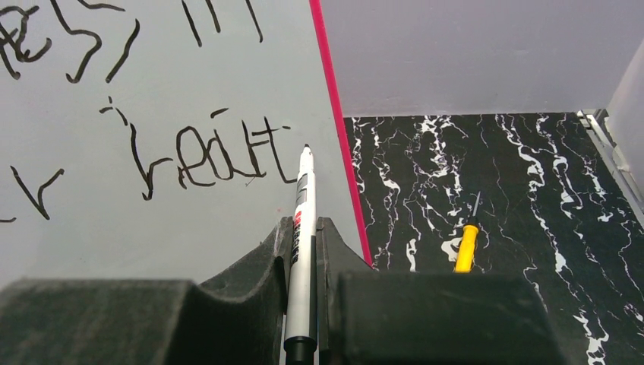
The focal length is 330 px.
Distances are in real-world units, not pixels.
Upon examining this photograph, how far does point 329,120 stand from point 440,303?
18.4cm

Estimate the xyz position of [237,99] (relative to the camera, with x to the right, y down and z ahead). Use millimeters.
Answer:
(-50, -50, 192)

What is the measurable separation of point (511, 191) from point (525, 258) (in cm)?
11.2

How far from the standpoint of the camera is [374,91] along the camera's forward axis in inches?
24.08

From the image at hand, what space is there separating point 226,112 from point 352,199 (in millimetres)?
106

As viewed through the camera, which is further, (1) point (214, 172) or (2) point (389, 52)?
(2) point (389, 52)

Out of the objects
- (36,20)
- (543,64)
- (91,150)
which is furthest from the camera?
(543,64)

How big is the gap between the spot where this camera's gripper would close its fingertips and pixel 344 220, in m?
0.10

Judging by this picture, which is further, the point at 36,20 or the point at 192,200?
the point at 192,200

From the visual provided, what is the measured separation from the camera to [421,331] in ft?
0.10

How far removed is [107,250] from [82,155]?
0.231 feet

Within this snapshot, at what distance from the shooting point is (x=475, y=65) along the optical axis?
55.1 cm

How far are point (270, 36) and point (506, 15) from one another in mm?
474

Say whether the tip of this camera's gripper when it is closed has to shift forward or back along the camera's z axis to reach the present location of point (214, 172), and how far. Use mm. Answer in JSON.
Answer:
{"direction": "forward", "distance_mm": 62}

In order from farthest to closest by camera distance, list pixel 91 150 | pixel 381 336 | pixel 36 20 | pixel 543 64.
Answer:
1. pixel 543 64
2. pixel 91 150
3. pixel 36 20
4. pixel 381 336

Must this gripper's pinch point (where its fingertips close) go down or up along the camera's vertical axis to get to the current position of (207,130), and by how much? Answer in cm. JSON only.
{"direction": "up", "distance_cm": 5.1}

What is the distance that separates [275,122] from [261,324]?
15.4 centimetres

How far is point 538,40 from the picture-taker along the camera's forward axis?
510 mm

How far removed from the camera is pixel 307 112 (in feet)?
0.67

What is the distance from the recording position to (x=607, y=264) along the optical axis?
0.39 meters

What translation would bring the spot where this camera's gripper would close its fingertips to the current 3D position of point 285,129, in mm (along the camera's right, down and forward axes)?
(-15, -53, 57)

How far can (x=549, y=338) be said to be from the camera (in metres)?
0.03

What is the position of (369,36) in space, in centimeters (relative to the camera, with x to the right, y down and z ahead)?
(7.8, -24.8, 54.6)

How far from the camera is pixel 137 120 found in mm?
187

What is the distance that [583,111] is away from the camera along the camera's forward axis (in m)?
0.57

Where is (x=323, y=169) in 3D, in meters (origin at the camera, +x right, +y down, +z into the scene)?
(0.000, -0.011, 0.225)

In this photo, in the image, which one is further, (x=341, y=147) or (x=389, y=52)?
(x=389, y=52)
